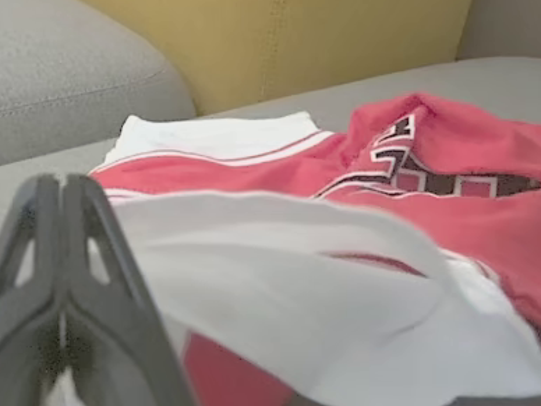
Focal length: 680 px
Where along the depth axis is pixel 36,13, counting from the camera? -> About 70.4 cm
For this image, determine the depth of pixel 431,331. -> About 16.8 cm
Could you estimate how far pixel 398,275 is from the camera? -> About 16.1 cm
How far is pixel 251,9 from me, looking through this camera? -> About 67.6 cm
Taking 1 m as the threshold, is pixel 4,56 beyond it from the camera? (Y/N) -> N
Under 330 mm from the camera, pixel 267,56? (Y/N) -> N
